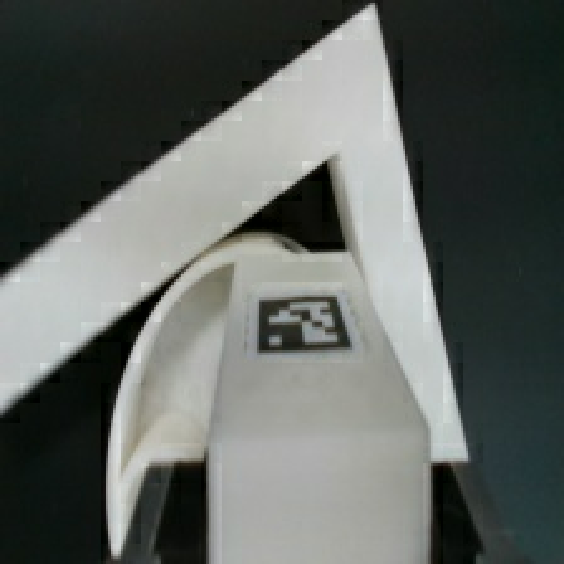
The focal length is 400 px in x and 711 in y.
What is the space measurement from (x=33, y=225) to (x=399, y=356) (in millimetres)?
139

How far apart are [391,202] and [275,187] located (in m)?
0.04

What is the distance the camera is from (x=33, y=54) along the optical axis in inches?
5.81

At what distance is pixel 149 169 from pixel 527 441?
166mm

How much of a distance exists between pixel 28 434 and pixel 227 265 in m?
0.09

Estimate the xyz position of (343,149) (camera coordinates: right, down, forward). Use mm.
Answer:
(19, -23, 129)

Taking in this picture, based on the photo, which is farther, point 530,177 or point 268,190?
point 530,177

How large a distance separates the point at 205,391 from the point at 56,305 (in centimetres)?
5.4

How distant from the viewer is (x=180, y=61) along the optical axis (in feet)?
0.49

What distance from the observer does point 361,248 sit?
133mm

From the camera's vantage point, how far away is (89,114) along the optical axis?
0.494ft

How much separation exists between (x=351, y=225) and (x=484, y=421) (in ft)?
0.28

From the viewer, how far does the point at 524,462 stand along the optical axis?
0.17 metres

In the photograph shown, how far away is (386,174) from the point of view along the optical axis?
131mm

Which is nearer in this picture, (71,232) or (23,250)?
(71,232)

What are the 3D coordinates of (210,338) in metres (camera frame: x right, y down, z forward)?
(-0.029, 0.013, 0.152)

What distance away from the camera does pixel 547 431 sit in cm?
17.4

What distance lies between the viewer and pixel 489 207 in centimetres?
16.3

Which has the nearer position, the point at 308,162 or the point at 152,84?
the point at 308,162

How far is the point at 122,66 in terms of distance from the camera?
150 mm

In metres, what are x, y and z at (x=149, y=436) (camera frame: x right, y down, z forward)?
(-0.051, 0.034, 0.150)
